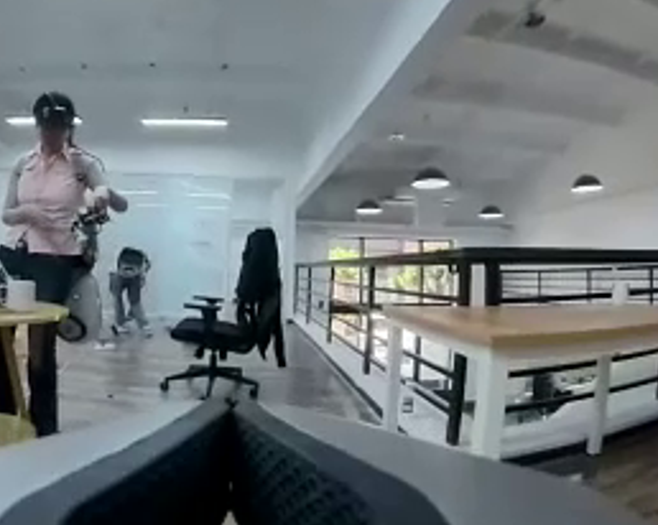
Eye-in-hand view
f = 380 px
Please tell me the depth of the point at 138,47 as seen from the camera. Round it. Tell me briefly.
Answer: Roughly 10.7 metres.
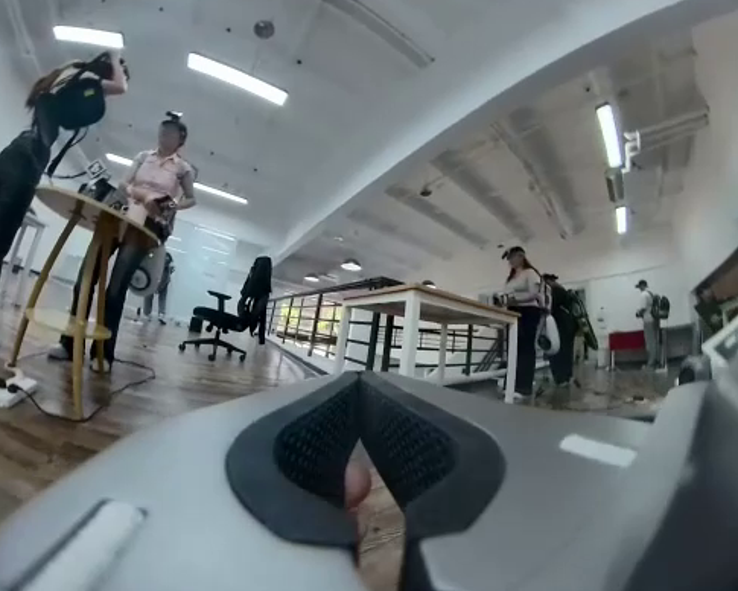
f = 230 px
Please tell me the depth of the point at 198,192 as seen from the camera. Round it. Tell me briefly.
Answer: Roughly 13.0 metres.
